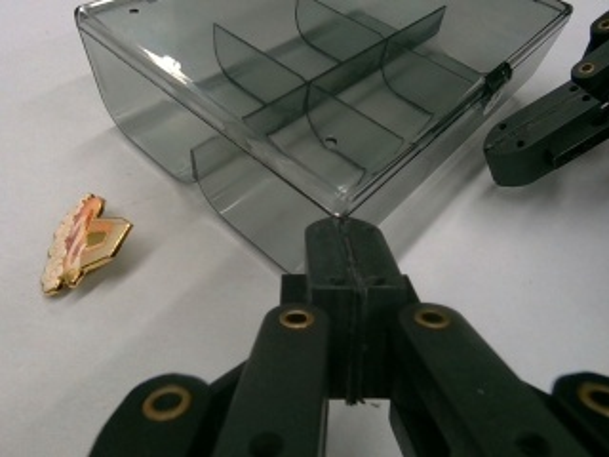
Answer this for the image: the spot at (35,421) closer to the camera than the spot at (273,229)?
Yes

Depth reading at the spot at (476,223)?
Depth: 6.8 inches.

What's the camera's distance to the spot at (318,88)?
Depth: 7.3 inches.

Which of these is closer to the viewer: the spot at (396,318) or the spot at (240,65)?
Looks like the spot at (396,318).

Please compute the straight-line distance between the spot at (396,318) and the spot at (318,88).
My estimate is 5.5 inches.

Based on this photo, what's the distance between the spot at (273,229) and the spot at (35,421)?
I'd say 3.6 inches.

i need the depth for the spot at (217,324)
5.2 inches.

